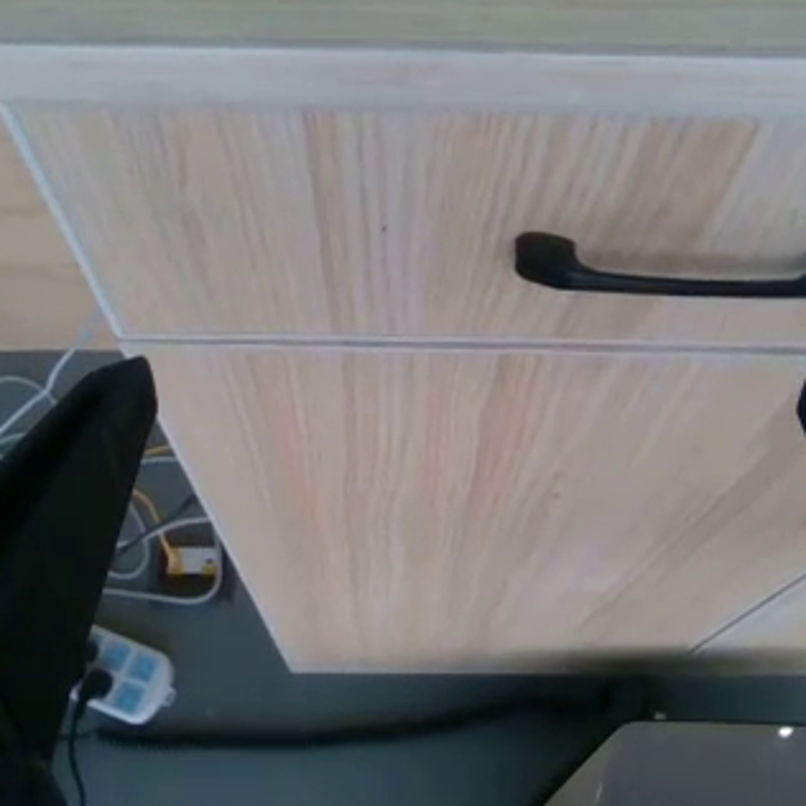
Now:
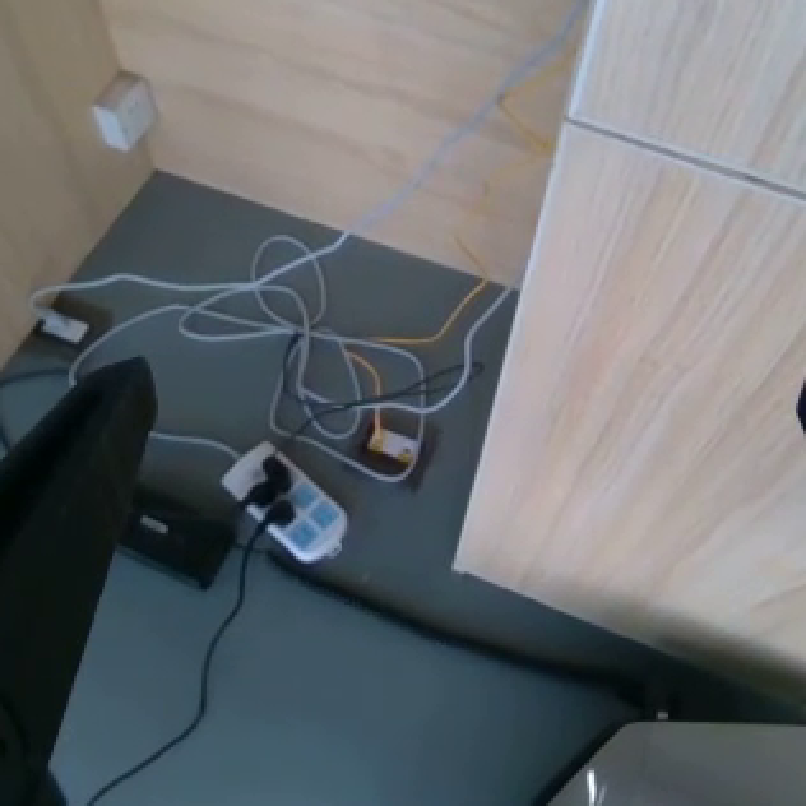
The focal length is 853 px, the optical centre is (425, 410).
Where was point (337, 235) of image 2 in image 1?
[61, 357]
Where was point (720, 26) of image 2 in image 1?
[215, 230]
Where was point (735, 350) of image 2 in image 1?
[430, 467]
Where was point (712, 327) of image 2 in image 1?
[395, 457]
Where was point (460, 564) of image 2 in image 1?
[296, 669]
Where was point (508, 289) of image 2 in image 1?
hidden
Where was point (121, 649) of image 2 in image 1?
out of view
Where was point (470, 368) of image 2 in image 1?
hidden
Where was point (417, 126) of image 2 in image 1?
hidden
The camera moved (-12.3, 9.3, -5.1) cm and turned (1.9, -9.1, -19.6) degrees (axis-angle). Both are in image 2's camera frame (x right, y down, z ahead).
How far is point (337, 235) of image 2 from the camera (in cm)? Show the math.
Match in image 1: (61, 357)
Lens distortion: small
Without the rotation = (61, 357) rotated by (-1.9, 9.1, 19.6) degrees = (242, 296)
Shift in x = 242 - 337 = -95 px
Pixels from centre = 242 - 425 = -183 px
Depth = (focal length * move right - pixels from centre * move ahead) / shift = (853 * (-12.3) - (-183) * (-5.1)) / (-95) = (-10491.9 - 933.3) / (-95) = -11425.2 / (-95) = 120.3 cm
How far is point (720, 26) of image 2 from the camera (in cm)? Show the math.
Match in image 1: (215, 230)
Lens distortion: small
Without the rotation = (215, 230) rotated by (-1.9, 9.1, 19.6) degrees = (418, 227)
Shift in x = 418 - 720 = -302 px
Pixels from centre = 418 - 425 = -7 px
Depth = (focal length * move right - pixels from centre * move ahead) / shift = (853 * (-12.3) - (-7) * (-5.1)) / (-302) = (-10491.9 - 35.7) / (-302) = -10527.6 / (-302) = 34.9 cm
